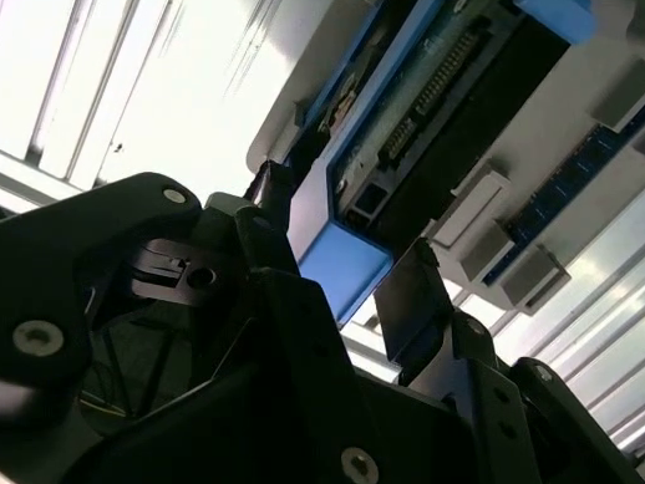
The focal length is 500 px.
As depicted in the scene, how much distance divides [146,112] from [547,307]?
29.3cm

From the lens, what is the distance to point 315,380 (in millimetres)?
73

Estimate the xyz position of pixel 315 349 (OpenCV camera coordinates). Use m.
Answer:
(-0.001, 0.017, 0.079)

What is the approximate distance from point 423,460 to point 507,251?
9.15 inches

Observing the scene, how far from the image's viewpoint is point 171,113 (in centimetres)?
27.6

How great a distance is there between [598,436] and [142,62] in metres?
0.260

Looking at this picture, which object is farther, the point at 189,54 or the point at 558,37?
the point at 189,54

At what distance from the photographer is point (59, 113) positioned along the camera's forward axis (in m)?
0.274

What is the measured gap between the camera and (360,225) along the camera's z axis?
5.33 inches

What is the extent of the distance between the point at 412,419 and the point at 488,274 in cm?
23.1

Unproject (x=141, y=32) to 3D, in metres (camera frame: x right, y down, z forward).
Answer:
(-0.094, -0.109, 0.255)

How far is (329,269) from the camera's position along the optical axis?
5.42 inches

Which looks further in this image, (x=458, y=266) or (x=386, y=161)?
(x=458, y=266)

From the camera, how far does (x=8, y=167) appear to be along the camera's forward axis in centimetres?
28.6

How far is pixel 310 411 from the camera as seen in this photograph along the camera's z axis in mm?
67

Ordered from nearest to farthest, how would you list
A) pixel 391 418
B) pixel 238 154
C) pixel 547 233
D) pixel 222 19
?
pixel 391 418 < pixel 222 19 < pixel 238 154 < pixel 547 233

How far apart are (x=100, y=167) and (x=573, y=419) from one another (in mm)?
276

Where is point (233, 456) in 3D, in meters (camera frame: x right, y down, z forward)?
(-0.012, 0.029, 0.066)

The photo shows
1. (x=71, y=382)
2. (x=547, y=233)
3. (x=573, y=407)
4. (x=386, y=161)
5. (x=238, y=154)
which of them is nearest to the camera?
(x=71, y=382)

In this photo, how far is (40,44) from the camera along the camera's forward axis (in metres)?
0.256

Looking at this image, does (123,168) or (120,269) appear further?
(123,168)

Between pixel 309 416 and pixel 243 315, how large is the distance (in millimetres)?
32

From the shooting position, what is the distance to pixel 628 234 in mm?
322
